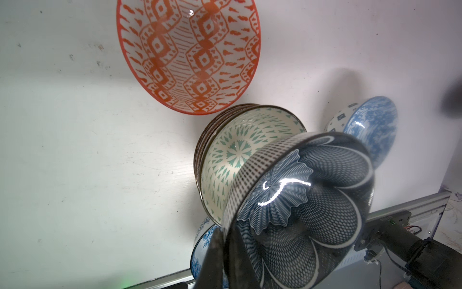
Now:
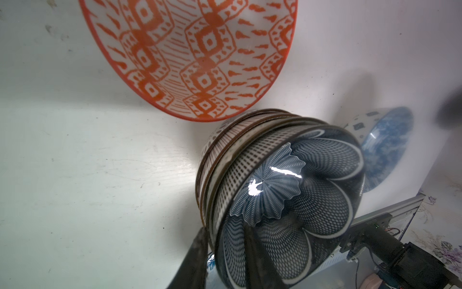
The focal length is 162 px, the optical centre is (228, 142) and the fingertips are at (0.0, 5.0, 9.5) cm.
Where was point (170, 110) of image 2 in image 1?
[175, 107]
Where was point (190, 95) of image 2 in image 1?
[191, 98]
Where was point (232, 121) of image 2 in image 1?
[221, 116]
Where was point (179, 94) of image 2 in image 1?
[182, 98]
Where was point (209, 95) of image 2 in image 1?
[205, 97]
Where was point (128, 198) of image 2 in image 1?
[149, 184]
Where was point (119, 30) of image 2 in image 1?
[142, 59]
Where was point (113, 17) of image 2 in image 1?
[138, 51]
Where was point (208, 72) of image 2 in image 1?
[204, 81]
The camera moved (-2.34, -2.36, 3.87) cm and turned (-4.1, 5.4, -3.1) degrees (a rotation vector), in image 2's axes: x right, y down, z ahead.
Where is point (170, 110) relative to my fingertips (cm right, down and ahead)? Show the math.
Match in image 1: (175, 107)
Lens distortion: small
Without the rotation = (175, 107) rotated by (4.1, -5.4, 3.1) degrees = (159, 90)
Parallax in y = 90 - 110 = -20 px
Pixels from centre = 90 - 142 = -52 px
Depth = (focal length * move down - pixels from centre * move ahead) / parallax = (162 * (-2.36) - (-52) * 3.87) / (-20) = (-382.32 - (-201.24)) / (-20) = -181.08 / (-20) = 9.1 cm
Right of the camera = (x - centre x) * depth / focal length = (170 - 228) * 9.1 / 162 = -3.3 cm
Down from the camera = (y - centre y) * depth / focal length = (110 - 142) * 9.1 / 162 = -1.8 cm
Offset = (right, down, depth) - fingertips = (-3.3, -1.8, 9.1) - (0.0, 5.0, 9.5) = (-3.3, -6.8, -0.4) cm
Would closing now pinch that exact spot? no
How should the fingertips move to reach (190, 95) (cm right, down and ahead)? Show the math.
Match in image 1: (191, 98)
Lens distortion: small
Without the rotation = (191, 98) rotated by (4.1, -5.4, 3.1) degrees = (176, 81)
Parallax in x = 176 - 190 = -14 px
Pixels from centre = 176 - 228 = -52 px
Depth = (focal length * move right - pixels from centre * move ahead) / parallax = (162 * (-2.34) - (-52) * 3.87) / (-14) = (-379.08 - (-201.24)) / (-14) = -177.84 / (-14) = 12.7 cm
Right of the camera ~ -2.9 cm
Down from the camera ~ -3.5 cm
Offset = (right, down, depth) - fingertips = (-2.9, -3.5, 12.7) - (0.0, 5.0, 9.5) = (-2.9, -8.5, 3.2) cm
Would closing now pinch that exact spot? no
